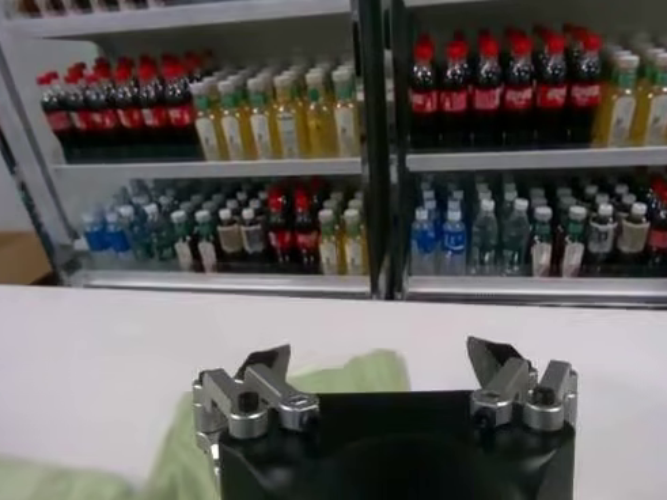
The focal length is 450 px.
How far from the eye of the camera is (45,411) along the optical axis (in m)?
0.36

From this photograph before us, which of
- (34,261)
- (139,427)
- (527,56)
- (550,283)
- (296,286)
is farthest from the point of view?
(34,261)

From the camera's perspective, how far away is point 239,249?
1.30 meters

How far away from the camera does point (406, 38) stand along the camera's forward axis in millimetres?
998

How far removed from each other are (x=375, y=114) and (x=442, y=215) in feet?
1.19

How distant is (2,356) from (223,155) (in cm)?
84.7

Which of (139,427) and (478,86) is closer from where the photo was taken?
(139,427)

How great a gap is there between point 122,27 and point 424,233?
0.88m

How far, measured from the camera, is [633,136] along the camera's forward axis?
0.96 m

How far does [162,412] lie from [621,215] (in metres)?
1.09

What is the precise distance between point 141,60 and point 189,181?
0.37m

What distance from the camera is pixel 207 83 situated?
3.791 ft

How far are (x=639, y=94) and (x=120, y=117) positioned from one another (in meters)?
1.25

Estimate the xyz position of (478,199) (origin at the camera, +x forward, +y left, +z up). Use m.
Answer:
(1.136, -0.375, 0.131)

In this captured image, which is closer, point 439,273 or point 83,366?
point 83,366

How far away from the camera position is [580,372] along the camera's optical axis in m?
0.32

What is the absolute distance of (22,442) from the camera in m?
0.33

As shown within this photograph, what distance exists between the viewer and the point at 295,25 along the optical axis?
1.30 metres

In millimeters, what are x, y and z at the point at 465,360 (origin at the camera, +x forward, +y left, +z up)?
(350, -105, -88)

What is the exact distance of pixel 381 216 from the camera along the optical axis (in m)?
1.09

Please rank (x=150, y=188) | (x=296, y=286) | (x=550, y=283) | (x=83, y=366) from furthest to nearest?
(x=150, y=188) > (x=296, y=286) > (x=550, y=283) > (x=83, y=366)

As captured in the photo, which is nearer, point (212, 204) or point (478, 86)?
point (478, 86)

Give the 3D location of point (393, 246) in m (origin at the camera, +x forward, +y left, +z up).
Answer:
(1.130, -0.152, 0.008)
